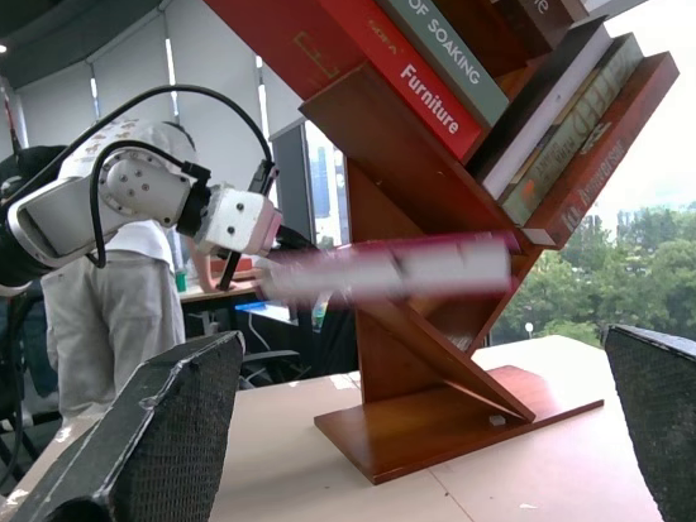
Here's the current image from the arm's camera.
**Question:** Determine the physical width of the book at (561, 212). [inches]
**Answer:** Just about 1.5 in.

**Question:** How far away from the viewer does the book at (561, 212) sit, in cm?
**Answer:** About 47.1 cm.

